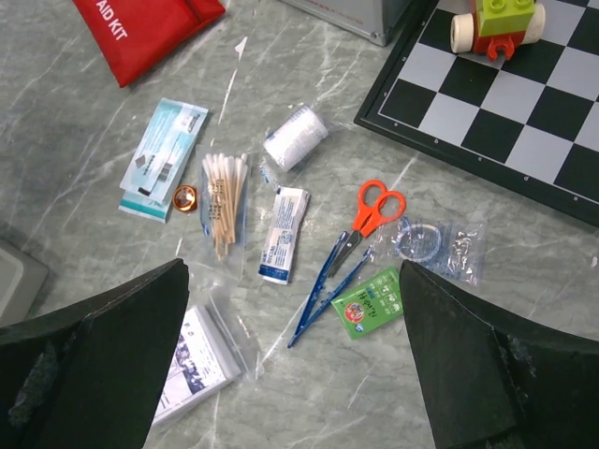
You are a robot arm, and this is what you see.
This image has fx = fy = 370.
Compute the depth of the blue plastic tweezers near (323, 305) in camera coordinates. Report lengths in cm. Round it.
Close to 31 cm.
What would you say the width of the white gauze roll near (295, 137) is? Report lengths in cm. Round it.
Around 3 cm, I'd say.
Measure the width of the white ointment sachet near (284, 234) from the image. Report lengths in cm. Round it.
Looks like 3 cm.
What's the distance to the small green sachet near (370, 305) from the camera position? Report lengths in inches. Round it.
It's 11 in away.
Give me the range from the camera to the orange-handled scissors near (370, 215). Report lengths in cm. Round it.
It's roughly 31 cm from the lens.
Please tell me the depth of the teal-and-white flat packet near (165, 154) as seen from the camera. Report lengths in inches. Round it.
Roughly 14 in.
